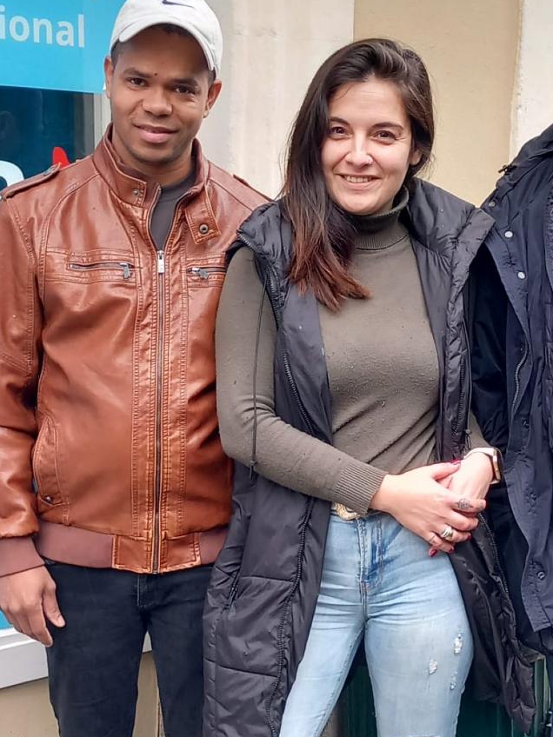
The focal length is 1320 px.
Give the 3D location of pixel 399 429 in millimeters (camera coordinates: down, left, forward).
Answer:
(119, -238, 2544)

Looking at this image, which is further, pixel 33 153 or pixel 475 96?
pixel 475 96

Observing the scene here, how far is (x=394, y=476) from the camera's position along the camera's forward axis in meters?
2.46

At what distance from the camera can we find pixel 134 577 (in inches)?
104

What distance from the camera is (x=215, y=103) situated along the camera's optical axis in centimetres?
322

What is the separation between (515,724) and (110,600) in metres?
0.88

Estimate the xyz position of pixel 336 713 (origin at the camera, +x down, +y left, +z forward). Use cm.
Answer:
(89, -16, 337)

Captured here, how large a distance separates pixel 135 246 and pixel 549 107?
5.70ft

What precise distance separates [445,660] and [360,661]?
290mm

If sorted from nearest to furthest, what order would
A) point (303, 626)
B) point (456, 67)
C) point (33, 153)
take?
1. point (303, 626)
2. point (33, 153)
3. point (456, 67)

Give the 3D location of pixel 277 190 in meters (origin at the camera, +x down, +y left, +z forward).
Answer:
(-0.45, 0.00, 3.39)

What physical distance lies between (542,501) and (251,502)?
0.58m

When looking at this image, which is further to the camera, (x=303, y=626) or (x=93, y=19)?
(x=93, y=19)

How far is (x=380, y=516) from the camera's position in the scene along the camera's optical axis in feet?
8.31

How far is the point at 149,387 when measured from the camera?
2.59 m

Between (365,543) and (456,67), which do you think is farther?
(456,67)

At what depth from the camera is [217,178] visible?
2826 millimetres

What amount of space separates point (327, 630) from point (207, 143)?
1.32m

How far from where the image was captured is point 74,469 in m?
2.60

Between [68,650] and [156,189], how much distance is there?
96 cm

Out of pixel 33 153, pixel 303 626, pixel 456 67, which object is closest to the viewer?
pixel 303 626

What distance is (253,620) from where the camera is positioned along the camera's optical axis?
2.48 m

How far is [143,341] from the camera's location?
260 centimetres
